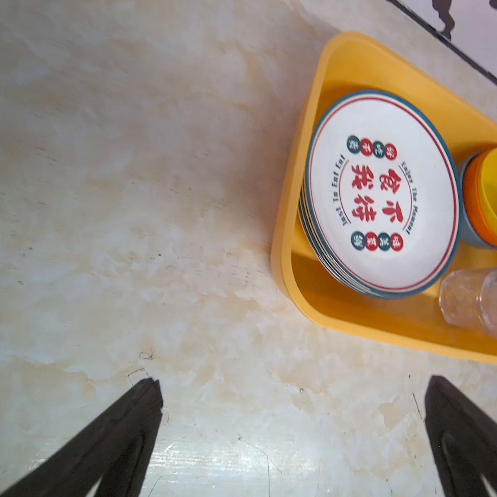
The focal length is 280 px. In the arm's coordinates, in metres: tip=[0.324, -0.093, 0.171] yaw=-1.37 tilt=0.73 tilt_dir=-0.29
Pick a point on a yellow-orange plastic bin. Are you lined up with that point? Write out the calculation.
Yellow-orange plastic bin: pixel (358, 64)
Spot straight below the gripper: (212, 330)
Error right in the image ≈ 0.121 m
Error up in the image ≈ 0.233 m
Image right, in the arm's axes = (cos(yaw), sin(yaw)) = (cos(-1.37), sin(-1.37)) = (0.199, -0.980)
Image up, in the arm's axes = (-sin(yaw), cos(yaw)) = (0.980, 0.199)
Move = error right · image right + error up · image up = 0.121 · (0.199, -0.980) + 0.233 · (0.980, 0.199) = (0.252, -0.072) m
Target = tip + move = (0.324, -0.093) + (0.252, -0.072) = (0.576, -0.165) m
Length of the move = √(0.252² + (-0.072)²) = 0.262 m
Lined up (within 0.02 m)? 0.262 ≥ 0.02, so no
